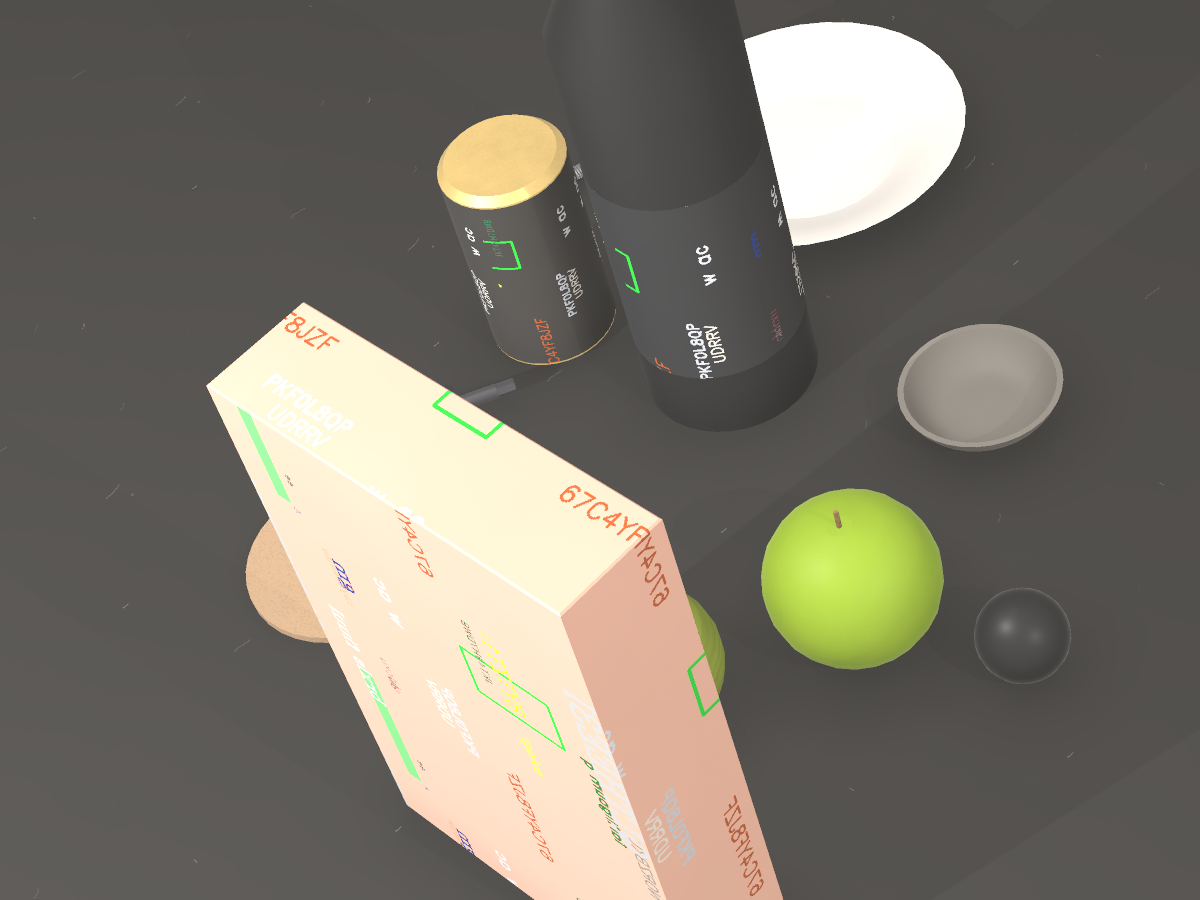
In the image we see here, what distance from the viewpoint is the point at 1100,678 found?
4.135ft

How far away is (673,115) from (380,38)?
1.511 ft

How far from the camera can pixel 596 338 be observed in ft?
4.784

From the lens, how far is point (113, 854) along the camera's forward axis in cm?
131.7

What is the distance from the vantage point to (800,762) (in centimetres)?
126.6

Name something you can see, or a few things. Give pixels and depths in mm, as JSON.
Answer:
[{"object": "ball", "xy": [1022, 635], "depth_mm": 1237}, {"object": "bowl", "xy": [980, 387], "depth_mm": 1384}]

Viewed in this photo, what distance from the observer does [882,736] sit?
1.266 metres

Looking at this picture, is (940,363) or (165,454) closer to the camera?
(940,363)

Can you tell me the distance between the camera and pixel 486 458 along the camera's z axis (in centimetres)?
102.8

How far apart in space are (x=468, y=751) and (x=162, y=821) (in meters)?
0.224

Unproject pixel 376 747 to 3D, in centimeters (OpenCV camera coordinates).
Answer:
(-10.5, 13.9, 132.4)

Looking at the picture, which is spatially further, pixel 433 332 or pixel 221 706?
pixel 433 332

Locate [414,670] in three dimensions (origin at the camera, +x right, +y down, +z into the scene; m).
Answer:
(-0.075, 0.089, 1.143)

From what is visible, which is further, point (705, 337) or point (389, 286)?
point (389, 286)

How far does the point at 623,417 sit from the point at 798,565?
20.5 centimetres

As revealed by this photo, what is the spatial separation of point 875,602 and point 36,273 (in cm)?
59.3

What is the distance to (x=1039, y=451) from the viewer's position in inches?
53.31

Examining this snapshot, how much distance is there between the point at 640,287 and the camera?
1.344 m
